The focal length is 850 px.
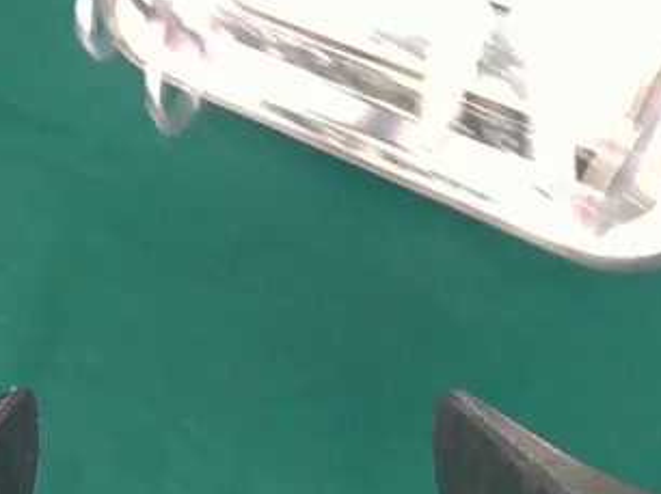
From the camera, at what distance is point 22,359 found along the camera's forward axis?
0.394 metres

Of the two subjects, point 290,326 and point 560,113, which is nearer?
point 560,113

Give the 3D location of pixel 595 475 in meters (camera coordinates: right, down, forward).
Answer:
(0.032, 0.028, 0.106)

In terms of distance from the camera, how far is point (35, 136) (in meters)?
0.381

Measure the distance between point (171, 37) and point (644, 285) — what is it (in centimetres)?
20.7

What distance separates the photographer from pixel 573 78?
307mm

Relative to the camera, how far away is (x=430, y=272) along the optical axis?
0.328m

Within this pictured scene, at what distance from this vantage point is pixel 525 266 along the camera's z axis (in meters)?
0.316

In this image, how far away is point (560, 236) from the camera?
1.018 feet

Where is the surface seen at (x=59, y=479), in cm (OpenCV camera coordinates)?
(-13.1, 11.3, 39.4)

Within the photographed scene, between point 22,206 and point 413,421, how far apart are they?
203 millimetres

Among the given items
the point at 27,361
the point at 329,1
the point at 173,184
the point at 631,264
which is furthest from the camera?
the point at 27,361

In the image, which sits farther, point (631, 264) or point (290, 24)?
point (290, 24)

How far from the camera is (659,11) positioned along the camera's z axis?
29.7cm

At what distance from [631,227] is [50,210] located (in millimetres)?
244

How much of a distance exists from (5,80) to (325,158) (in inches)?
6.30

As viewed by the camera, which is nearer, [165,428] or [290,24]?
[290,24]

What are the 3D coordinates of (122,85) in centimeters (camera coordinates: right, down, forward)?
(-9.0, -7.0, 36.4)

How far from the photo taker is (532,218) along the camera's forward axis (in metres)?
0.313

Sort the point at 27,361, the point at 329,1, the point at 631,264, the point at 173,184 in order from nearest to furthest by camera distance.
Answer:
the point at 631,264 < the point at 329,1 < the point at 173,184 < the point at 27,361

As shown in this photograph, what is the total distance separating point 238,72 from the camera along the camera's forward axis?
13.63 inches

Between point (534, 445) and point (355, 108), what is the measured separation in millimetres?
230

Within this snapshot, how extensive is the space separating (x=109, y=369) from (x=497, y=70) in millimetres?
209
